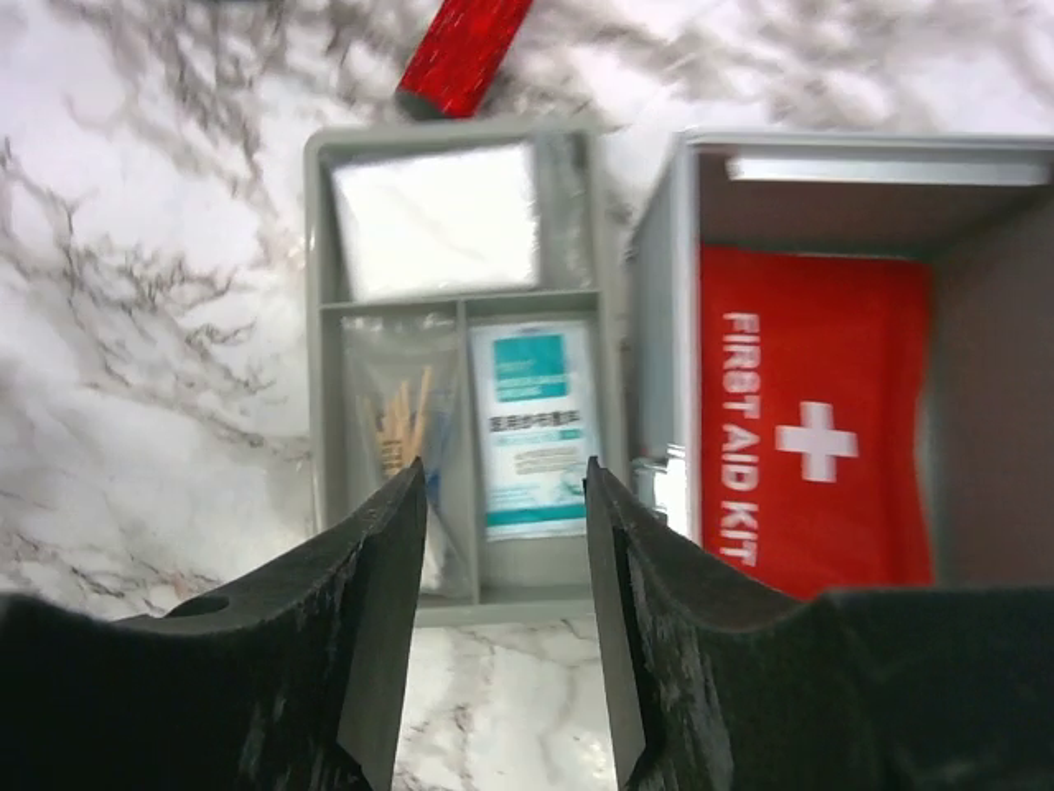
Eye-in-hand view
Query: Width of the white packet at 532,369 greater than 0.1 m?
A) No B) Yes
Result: A
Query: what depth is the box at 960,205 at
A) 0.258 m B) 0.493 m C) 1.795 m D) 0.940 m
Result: A
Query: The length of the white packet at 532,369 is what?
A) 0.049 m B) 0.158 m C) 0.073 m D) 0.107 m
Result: D
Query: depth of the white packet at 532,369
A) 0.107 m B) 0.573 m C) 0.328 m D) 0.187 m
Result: C
